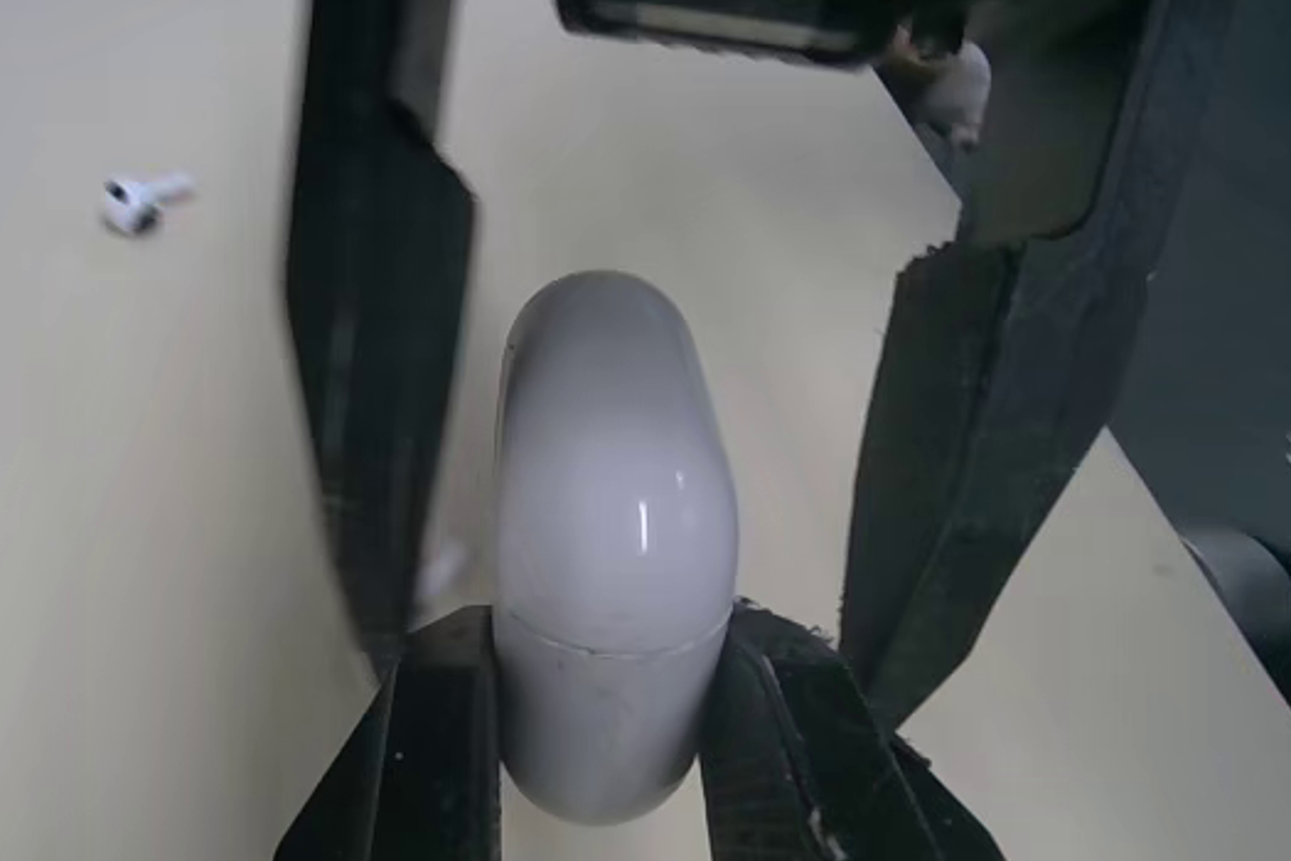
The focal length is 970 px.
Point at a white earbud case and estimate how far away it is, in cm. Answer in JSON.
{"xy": [611, 530], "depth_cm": 7.5}
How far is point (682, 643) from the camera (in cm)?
7.7
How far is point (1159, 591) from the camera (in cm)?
22.2
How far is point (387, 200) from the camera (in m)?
0.09
